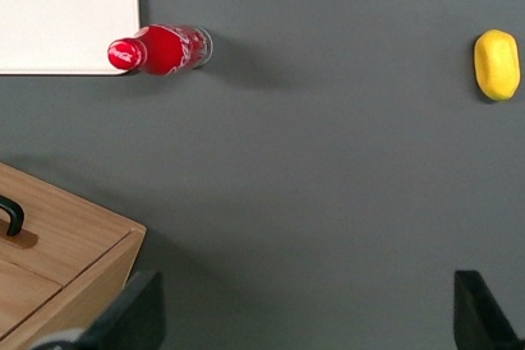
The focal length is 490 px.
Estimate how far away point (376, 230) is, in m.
0.632
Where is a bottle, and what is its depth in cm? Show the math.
Location: (161, 50)
Opposite edges: (159, 76), (161, 24)
Size in pixels = sqrt((161 - 159)**2 + (76 - 24)**2) = 52 px
Real size ~ 5.0 cm
Distance from the camera = focal length * real size / size in pixels = 490 * 5.0 / 52 = 47.1 cm
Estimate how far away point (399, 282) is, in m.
0.641
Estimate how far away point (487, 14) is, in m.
0.592
